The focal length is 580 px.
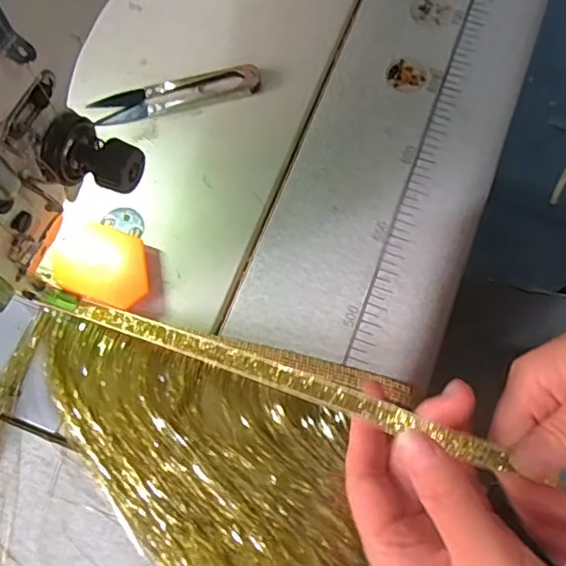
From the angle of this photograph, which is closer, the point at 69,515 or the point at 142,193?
the point at 69,515

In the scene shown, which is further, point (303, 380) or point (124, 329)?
point (124, 329)

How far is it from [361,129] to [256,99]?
0.216ft

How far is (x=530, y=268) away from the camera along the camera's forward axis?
1.035 meters

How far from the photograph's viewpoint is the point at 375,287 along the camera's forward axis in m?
0.308

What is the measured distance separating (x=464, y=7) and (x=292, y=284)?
0.208m

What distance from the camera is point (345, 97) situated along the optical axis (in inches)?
13.53

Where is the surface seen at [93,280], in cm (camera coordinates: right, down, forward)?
(-10.0, -0.1, 30.9)

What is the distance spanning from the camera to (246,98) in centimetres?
34.6

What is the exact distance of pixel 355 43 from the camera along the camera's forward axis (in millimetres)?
356

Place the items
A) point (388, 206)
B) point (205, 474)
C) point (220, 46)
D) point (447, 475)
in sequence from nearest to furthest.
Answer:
point (447, 475)
point (205, 474)
point (388, 206)
point (220, 46)

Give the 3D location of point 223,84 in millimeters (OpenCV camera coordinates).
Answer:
(-35, -118, 347)

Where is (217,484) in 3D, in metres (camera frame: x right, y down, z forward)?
(-0.031, 0.095, 0.275)

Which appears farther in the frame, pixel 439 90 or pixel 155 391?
pixel 439 90

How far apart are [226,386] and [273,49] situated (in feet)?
0.688

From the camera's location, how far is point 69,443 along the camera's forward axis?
11.34 inches

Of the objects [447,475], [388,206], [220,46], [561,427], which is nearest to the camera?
[447,475]

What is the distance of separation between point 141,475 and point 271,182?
17.0 cm

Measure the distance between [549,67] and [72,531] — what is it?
1.198 metres

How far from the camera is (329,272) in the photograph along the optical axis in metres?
0.311

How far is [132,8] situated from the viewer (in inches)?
14.65

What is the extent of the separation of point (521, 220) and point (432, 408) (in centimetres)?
89.7

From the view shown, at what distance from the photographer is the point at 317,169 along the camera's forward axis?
1.084 feet
